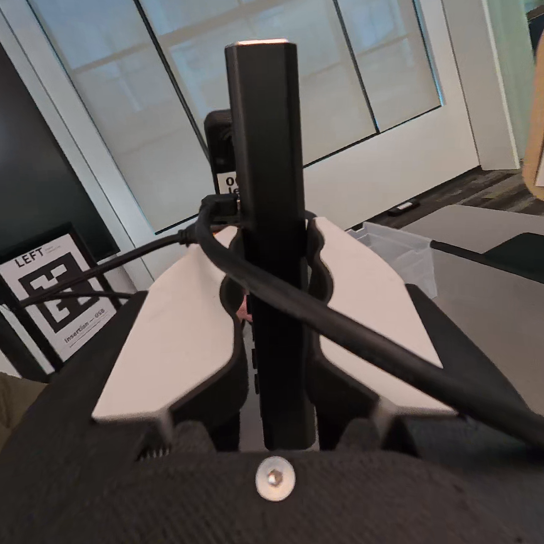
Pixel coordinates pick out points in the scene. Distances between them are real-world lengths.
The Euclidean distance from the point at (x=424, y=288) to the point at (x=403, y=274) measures 51 millimetres.
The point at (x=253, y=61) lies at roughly 102 millimetres from the camera.
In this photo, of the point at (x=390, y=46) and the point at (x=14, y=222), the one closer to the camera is the point at (x=14, y=222).
